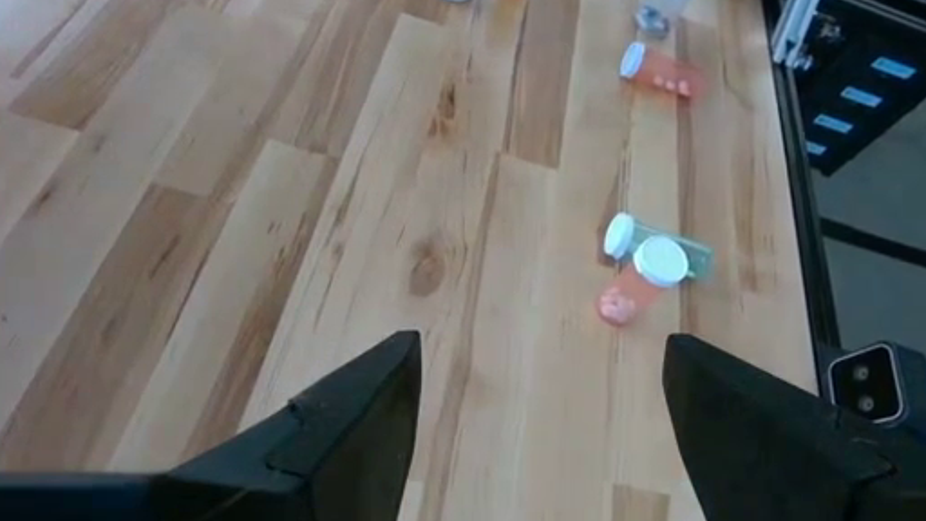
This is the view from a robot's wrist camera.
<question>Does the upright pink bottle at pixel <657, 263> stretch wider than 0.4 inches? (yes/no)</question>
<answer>yes</answer>
